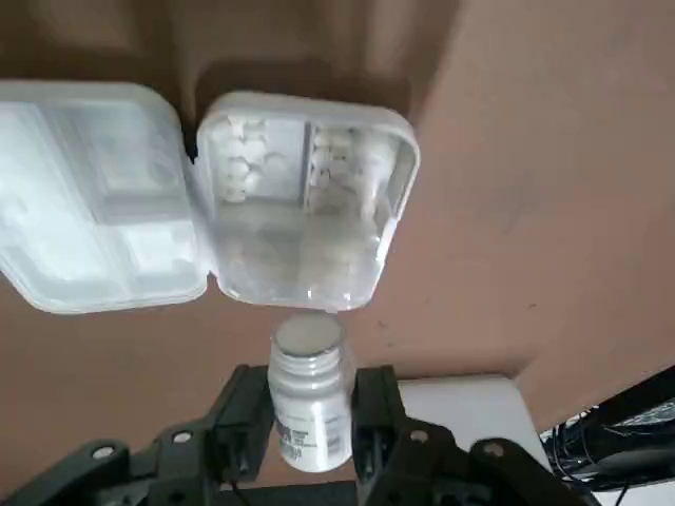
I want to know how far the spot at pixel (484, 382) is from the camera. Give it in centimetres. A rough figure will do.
37 cm

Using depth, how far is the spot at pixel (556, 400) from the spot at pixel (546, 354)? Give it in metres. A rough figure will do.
0.16 m

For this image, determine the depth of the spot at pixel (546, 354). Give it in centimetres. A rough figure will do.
35 cm

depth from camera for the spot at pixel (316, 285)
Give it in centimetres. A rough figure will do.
20 cm

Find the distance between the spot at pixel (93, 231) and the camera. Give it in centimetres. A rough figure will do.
16 cm

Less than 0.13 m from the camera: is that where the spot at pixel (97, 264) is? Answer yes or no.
No

